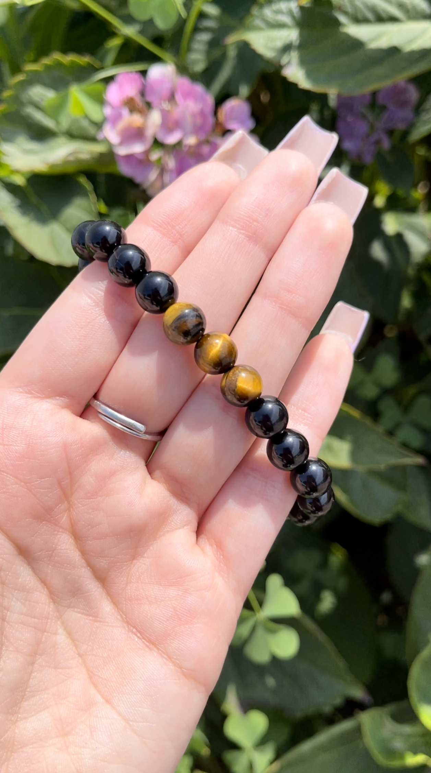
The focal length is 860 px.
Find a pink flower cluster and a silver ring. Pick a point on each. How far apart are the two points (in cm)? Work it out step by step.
Pink flower cluster: pixel (166, 125), depth ≈ 19.9 cm
Silver ring: pixel (123, 421), depth ≈ 18.0 cm
Difference across the image ≈ 6.8 cm
Depth difference = 19.9 − 18.0 = 1.9 cm
Straight-line distance = √(difference across the image² + depth difference²) = √(6.8² + 1.9²) = 7.1 cm
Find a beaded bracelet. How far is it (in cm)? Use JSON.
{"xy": [211, 361], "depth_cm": 17.7}
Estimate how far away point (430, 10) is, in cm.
20.6
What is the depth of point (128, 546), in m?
0.18
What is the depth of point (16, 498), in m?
0.18
